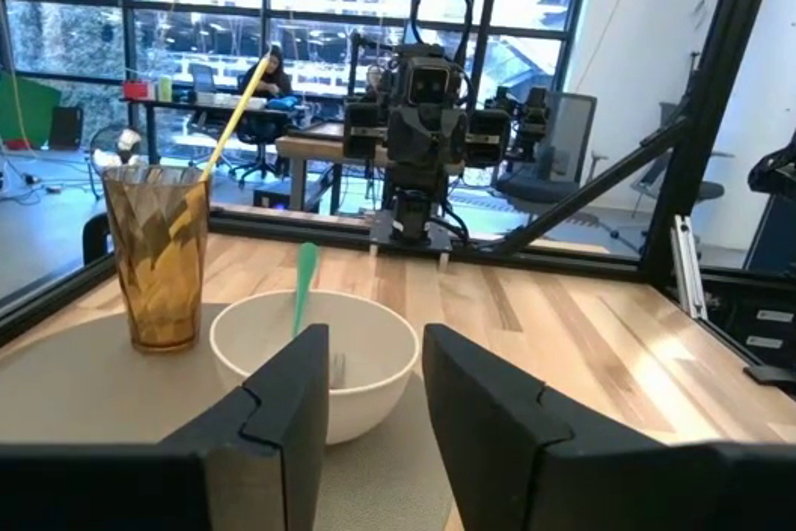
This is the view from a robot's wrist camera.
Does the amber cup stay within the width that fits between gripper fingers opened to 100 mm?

Yes

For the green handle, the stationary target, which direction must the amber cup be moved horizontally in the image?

right

